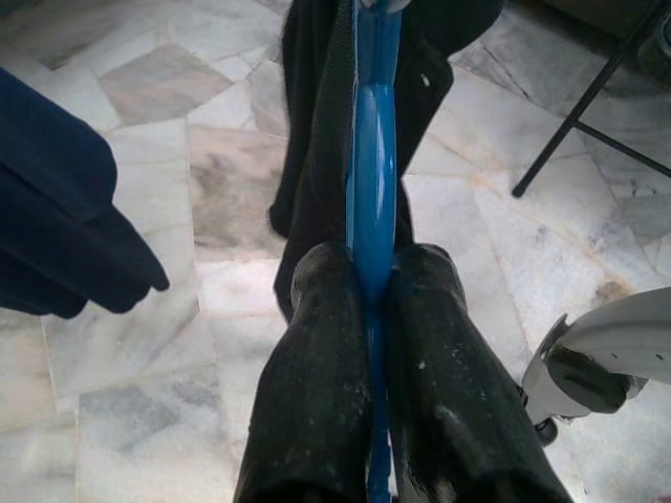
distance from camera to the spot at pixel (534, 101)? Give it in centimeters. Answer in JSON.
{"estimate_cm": 102.2}
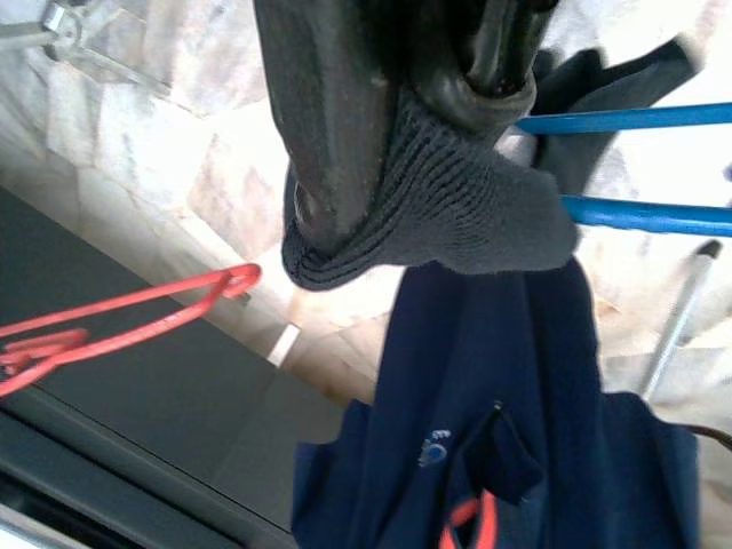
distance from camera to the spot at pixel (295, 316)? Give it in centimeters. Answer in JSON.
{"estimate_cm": 128.6}
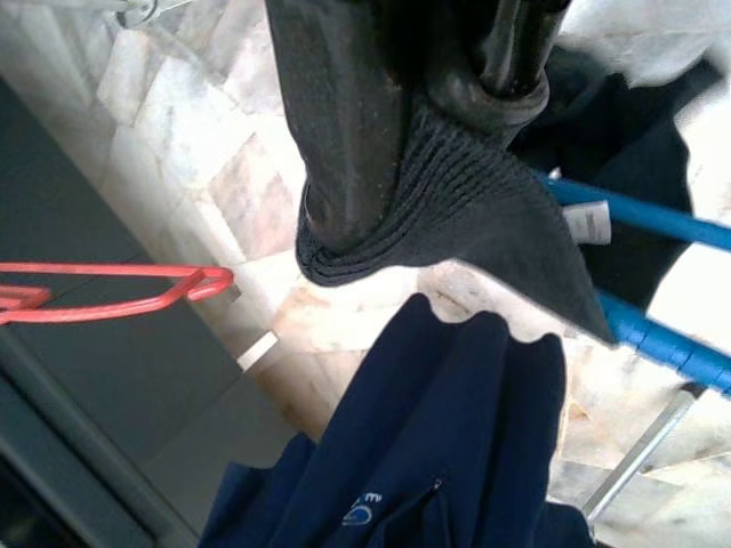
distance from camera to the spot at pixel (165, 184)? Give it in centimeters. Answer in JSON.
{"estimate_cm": 122.5}
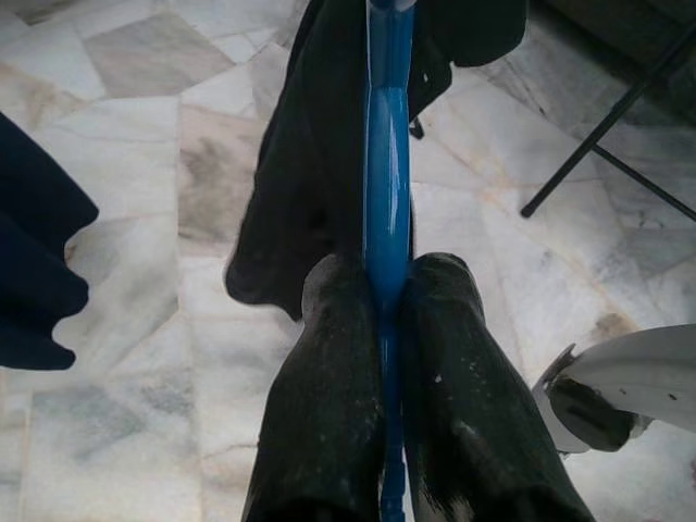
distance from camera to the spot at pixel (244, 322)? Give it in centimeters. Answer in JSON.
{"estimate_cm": 76.8}
